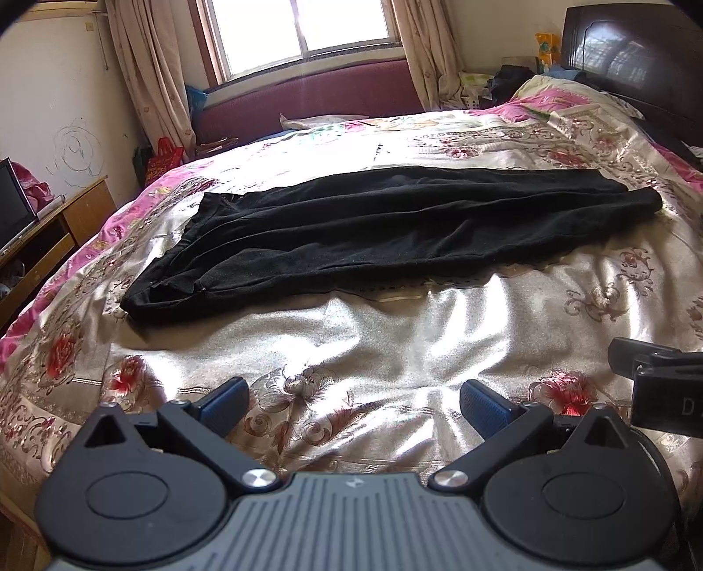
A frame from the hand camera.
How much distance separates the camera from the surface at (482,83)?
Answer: I'd say 1611 millimetres.
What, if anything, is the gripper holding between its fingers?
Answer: The gripper is not holding anything between its fingers.
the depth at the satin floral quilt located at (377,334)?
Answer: Around 279 millimetres.
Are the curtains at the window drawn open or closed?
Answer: The curtains are drawn open to either side of the window.
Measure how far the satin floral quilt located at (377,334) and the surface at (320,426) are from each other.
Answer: Somewhere around 99 millimetres.
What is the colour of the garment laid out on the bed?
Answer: Black
